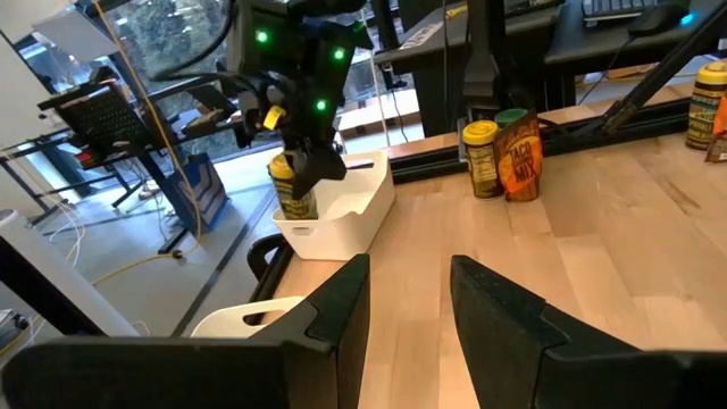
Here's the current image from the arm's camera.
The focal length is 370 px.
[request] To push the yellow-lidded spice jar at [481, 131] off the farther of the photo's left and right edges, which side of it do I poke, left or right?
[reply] right
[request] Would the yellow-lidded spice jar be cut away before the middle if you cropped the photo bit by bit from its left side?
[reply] no
